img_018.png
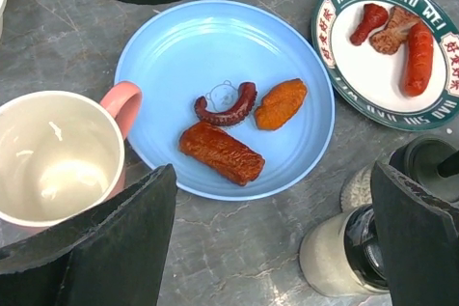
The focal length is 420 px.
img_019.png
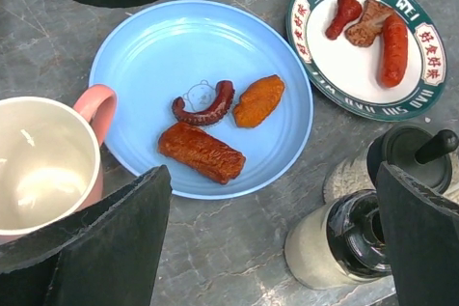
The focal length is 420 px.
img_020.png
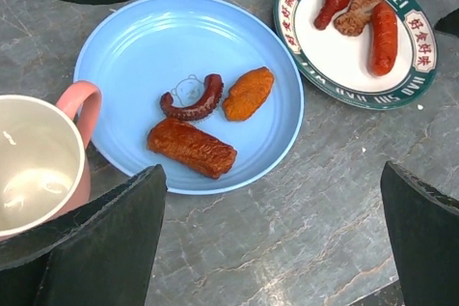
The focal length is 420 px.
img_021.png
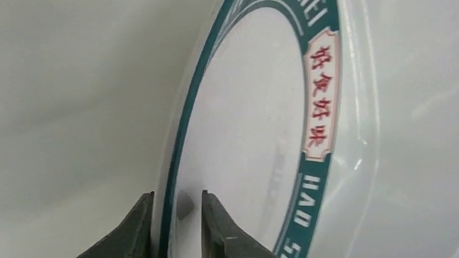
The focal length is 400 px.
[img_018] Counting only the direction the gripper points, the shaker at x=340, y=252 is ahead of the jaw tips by 1.3 inches.
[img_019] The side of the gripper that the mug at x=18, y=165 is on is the left.
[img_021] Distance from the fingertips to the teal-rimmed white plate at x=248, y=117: 2.3 inches.
